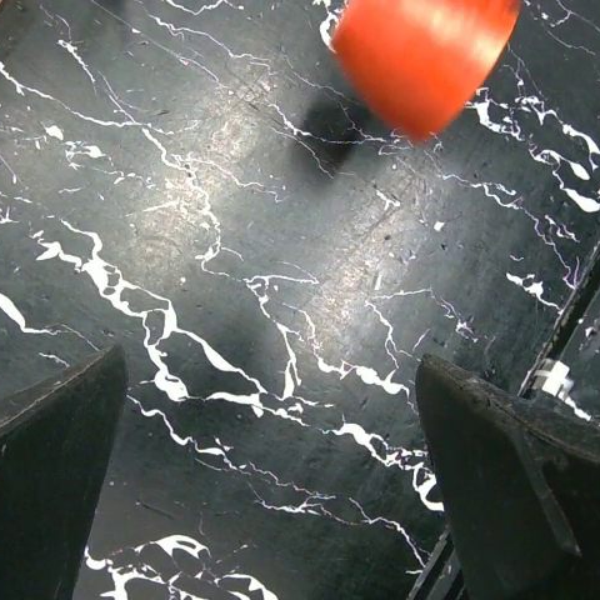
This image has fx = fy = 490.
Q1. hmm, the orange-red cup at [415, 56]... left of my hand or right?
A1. right

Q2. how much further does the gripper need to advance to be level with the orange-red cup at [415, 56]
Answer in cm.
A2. 10.4 cm

